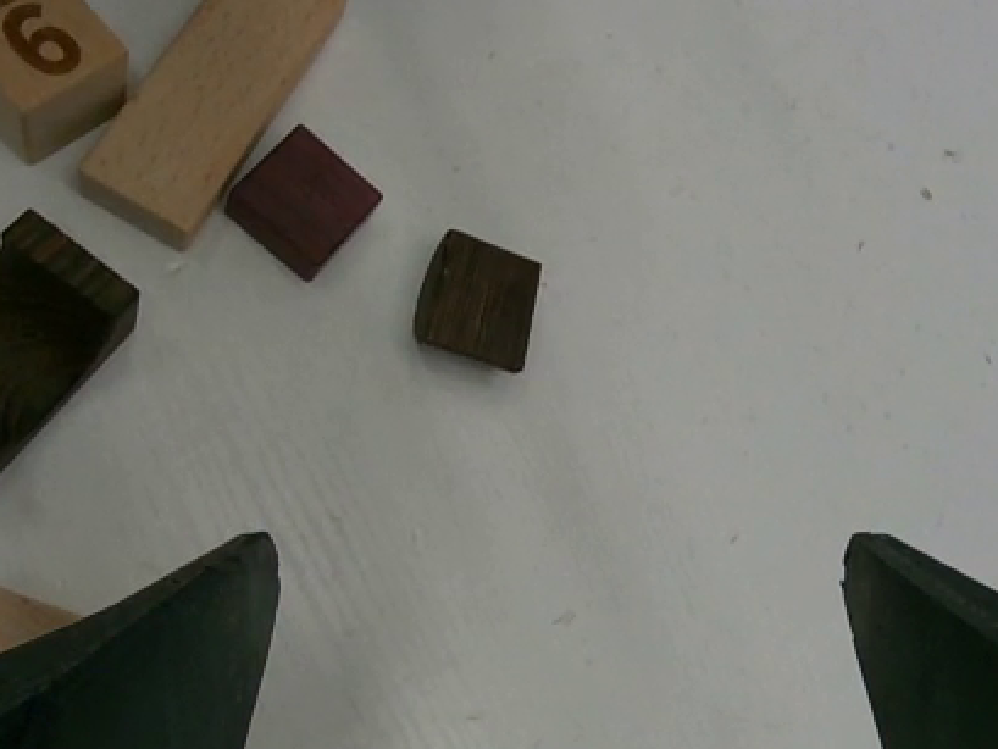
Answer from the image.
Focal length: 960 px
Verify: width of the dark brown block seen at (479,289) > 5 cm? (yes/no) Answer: no
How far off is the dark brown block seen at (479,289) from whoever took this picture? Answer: The camera is 26.3 cm from the dark brown block seen at (479,289).
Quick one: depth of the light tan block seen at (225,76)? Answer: Estimated at 24.6 cm.
